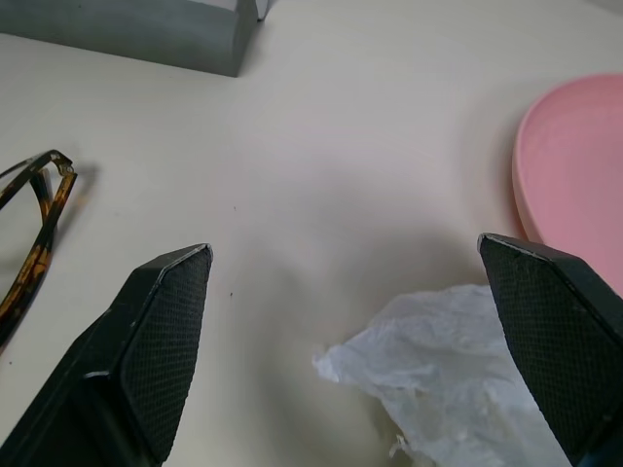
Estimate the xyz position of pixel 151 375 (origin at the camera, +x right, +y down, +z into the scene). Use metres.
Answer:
(-0.026, 0.024, 0.064)

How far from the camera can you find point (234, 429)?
0.411 ft

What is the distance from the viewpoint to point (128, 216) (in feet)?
0.54

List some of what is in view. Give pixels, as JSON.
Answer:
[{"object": "crumpled white tissue", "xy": [458, 374]}]

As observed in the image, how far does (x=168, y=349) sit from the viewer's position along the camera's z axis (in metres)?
0.07

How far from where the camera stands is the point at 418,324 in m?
0.14

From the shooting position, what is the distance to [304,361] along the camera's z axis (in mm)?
140

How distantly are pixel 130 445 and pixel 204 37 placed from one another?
20.8 centimetres

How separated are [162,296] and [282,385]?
80mm

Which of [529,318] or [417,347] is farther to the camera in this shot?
[417,347]

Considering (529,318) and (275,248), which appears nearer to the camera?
(529,318)

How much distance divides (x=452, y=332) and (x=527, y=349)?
0.06 meters

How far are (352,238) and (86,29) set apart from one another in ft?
0.63

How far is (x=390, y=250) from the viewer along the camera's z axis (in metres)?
0.17

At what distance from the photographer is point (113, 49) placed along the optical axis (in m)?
0.22

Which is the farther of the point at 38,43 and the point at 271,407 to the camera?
the point at 38,43

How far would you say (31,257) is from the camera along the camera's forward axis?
14.7 cm

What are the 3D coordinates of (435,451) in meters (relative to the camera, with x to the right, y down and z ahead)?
(0.042, 0.071, 0.124)
